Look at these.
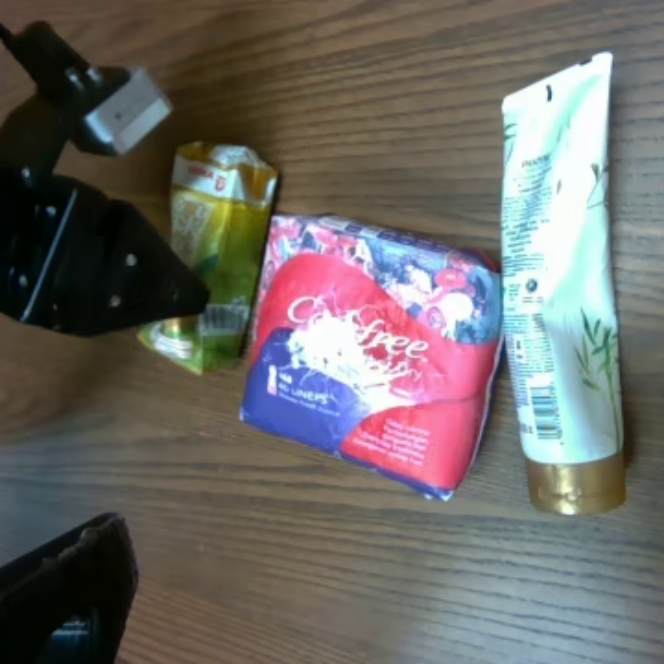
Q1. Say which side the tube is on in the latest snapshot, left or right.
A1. right

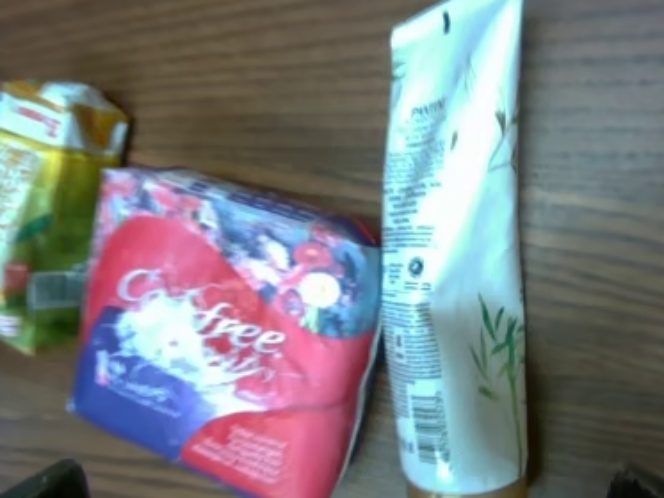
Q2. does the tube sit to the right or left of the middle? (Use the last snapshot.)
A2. right

